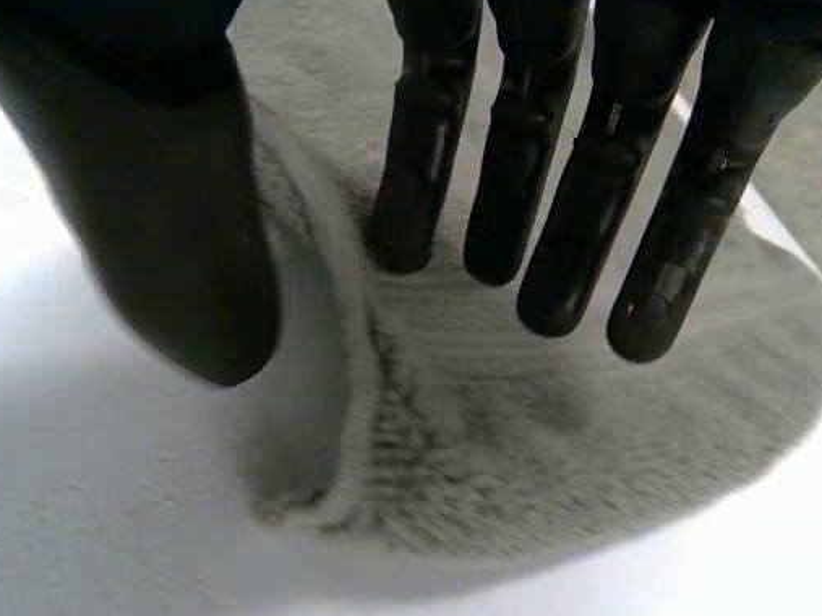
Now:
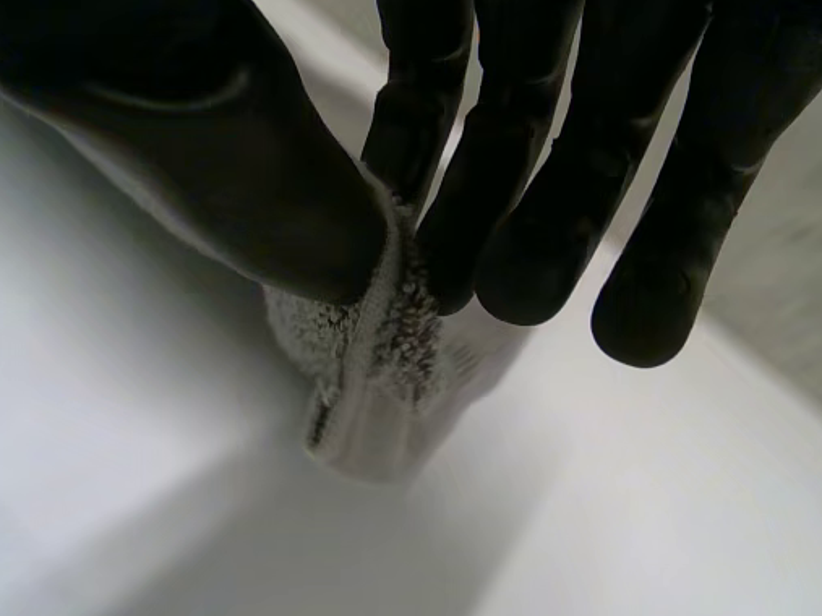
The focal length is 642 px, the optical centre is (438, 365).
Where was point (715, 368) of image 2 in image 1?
out of view
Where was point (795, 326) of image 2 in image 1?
out of view
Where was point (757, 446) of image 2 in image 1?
out of view
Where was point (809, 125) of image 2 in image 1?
out of view
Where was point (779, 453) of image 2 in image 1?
out of view
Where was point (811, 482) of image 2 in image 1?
out of view
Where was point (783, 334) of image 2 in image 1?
out of view
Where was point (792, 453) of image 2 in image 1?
out of view
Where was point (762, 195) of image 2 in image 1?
out of view
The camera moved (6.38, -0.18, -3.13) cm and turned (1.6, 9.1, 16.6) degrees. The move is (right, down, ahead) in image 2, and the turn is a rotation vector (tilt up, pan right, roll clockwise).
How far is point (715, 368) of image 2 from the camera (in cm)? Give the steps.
Same point in image 1: out of view, so can't triangulate
Depth by eye ≈ 49.8 cm
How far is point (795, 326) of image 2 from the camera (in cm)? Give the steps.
Same point in image 1: out of view, so can't triangulate
Depth by eye ≈ 56.0 cm
